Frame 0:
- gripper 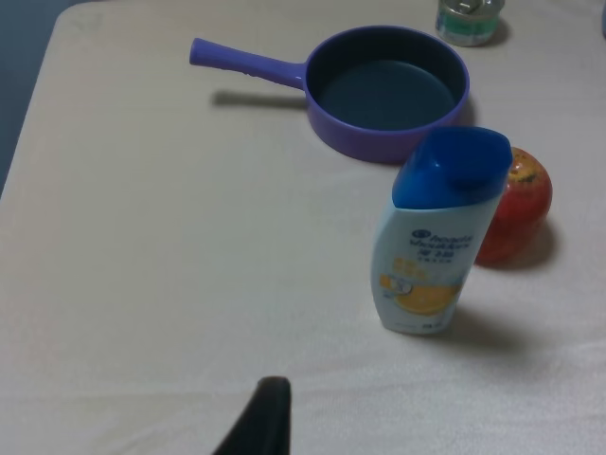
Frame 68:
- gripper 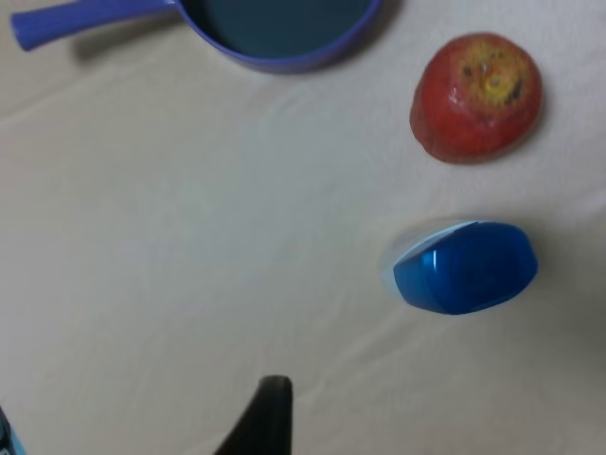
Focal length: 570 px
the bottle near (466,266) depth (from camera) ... 22.8 centimetres
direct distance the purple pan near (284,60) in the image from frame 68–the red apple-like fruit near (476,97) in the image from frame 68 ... 12.3 centimetres
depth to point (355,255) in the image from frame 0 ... 43.0 centimetres
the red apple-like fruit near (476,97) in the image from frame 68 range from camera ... 31.9 centimetres
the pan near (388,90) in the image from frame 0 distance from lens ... 53.9 centimetres
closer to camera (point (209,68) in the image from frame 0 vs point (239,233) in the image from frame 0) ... point (239,233) in the image from frame 0
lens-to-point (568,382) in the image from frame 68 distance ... 37.8 centimetres
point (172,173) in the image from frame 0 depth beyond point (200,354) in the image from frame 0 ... 9.8 centimetres
